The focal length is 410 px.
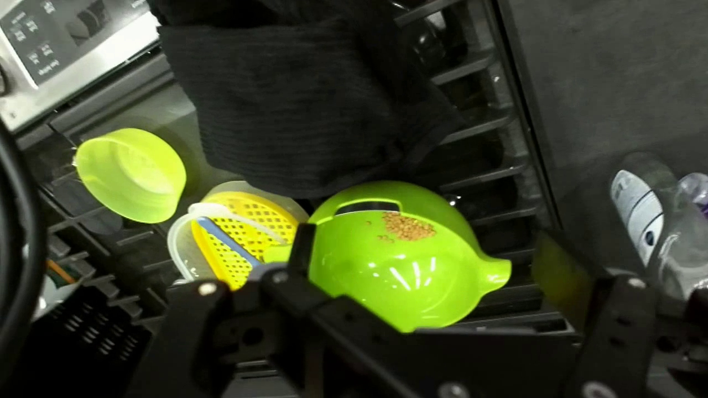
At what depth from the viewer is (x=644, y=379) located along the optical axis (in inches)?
2.83

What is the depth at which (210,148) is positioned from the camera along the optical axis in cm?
37.5

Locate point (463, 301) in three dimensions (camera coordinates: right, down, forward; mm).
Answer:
(110, 104, 409)

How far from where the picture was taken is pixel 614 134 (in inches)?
18.11

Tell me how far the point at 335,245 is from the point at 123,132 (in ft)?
0.876

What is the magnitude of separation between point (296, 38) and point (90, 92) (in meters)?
0.347

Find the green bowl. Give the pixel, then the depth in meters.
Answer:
[381,254], 0.495 meters

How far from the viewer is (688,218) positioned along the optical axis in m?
0.374

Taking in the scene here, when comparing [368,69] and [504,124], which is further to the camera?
[504,124]

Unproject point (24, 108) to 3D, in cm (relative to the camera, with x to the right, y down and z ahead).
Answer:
(-41.2, -11.3, 50.7)

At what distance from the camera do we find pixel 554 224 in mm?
458

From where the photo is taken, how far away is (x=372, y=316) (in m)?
0.091

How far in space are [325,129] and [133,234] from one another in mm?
500

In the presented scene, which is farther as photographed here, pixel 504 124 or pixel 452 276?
pixel 452 276

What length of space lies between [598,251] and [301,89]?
51.2 cm

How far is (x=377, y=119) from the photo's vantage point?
0.262m

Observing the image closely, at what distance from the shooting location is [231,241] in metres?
0.465
